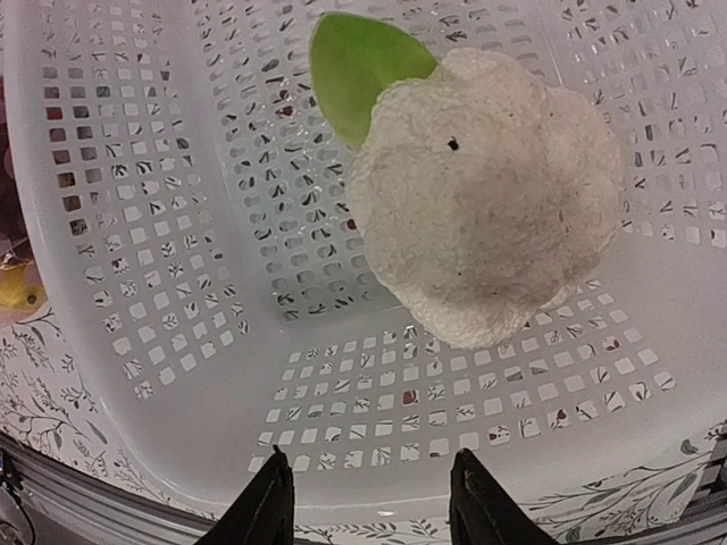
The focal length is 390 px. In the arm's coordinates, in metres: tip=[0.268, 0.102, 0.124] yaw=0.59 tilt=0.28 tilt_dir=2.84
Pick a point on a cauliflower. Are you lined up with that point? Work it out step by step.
Cauliflower: pixel (483, 186)
Where the gripper would land: (401, 342)
Error right in the image ≈ 0.028 m
Error up in the image ≈ 0.071 m
Image right, in the arm's axes = (cos(yaw), sin(yaw)) = (cos(0.59), sin(0.59)) = (0.831, 0.556)
Image up, in the arm's axes = (-sin(yaw), cos(yaw)) = (-0.556, 0.831)
Move = error right · image right + error up · image up = 0.028 · (0.831, 0.556) + 0.071 · (-0.556, 0.831) = (-0.016, 0.075) m
Target = tip + move = (0.268, 0.102) + (-0.016, 0.075) = (0.252, 0.177) m
Length of the move = √((-0.016)² + 0.075²) = 0.077 m
Lined up (within 0.02 m)? 0.077 ≥ 0.02, so no
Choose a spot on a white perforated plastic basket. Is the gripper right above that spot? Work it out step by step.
White perforated plastic basket: pixel (231, 324)
Where the gripper would land: (401, 342)
Error right in the image ≈ -0.088 m
Error up in the image ≈ 0.004 m
Image right, in the arm's axes = (cos(yaw), sin(yaw)) = (cos(0.59), sin(0.59)) = (0.831, 0.556)
Image up, in the arm's axes = (-sin(yaw), cos(yaw)) = (-0.556, 0.831)
Move = error right · image right + error up · image up = -0.088 · (0.831, 0.556) + 0.004 · (-0.556, 0.831) = (-0.075, -0.046) m
Target = tip + move = (0.268, 0.102) + (-0.075, -0.046) = (0.193, 0.056) m
Length of the move = √((-0.075)² + (-0.046)²) = 0.088 m
Lined up (within 0.02 m)? 0.088 ≥ 0.02, so no
